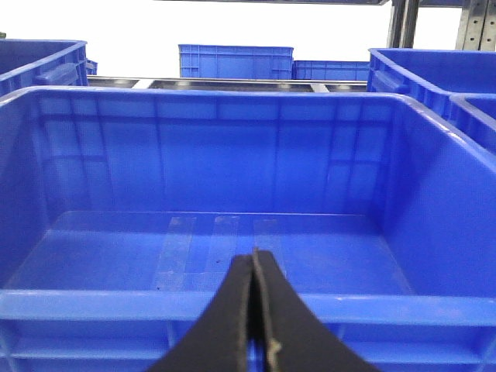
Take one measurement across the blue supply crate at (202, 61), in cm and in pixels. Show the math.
Real span ≈ 36.1 cm
Opposite edges: (180, 60), (292, 63)
Apparent span = √((292 − 180)² + (63 − 60)²) = 112 px
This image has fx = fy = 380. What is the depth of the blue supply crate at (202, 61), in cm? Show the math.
Distance = focal length × real span ÷ apparent span = 380 × 36.1 ÷ 112 = 122.5 cm
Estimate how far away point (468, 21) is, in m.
1.047
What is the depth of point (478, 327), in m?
0.159
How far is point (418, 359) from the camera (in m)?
0.166
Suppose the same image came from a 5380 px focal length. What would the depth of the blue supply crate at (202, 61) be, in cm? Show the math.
Distance = focal length × real span ÷ apparent span = 5380 × 36.1 ÷ 112 = 1734.1 cm
